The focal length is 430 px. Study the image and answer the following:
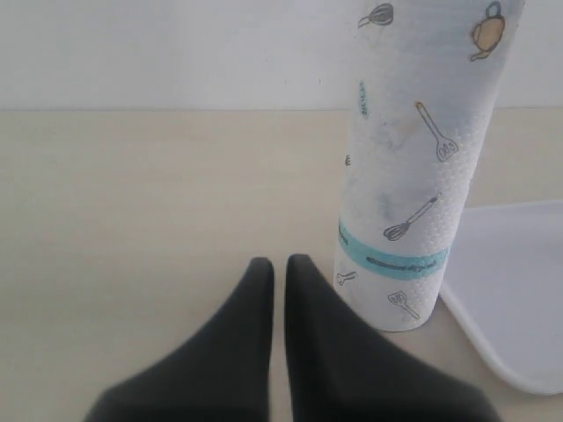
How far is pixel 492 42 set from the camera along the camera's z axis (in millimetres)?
209

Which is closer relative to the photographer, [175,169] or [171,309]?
[171,309]

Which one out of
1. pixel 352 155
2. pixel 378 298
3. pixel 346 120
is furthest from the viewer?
pixel 346 120

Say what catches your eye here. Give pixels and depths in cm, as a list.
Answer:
- roll [413, 158]: 24.5 cm
- tray [519, 290]: 36.1 cm

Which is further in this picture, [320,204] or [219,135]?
[219,135]

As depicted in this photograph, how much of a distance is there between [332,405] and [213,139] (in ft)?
1.816

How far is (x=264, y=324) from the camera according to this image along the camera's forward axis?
0.081m

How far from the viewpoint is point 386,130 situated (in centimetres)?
24.4

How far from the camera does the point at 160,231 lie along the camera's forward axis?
418mm

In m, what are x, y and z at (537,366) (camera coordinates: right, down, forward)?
(0.179, 0.121, 0.302)

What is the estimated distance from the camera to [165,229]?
1.380 ft

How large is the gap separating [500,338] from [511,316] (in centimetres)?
2.8

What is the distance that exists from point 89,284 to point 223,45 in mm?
388

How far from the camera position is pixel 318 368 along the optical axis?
0.065 meters

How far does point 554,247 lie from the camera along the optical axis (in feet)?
1.346

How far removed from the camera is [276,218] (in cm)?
44.1

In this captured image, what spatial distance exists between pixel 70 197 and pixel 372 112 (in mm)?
353

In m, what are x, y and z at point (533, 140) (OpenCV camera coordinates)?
(0.354, -0.072, 0.611)
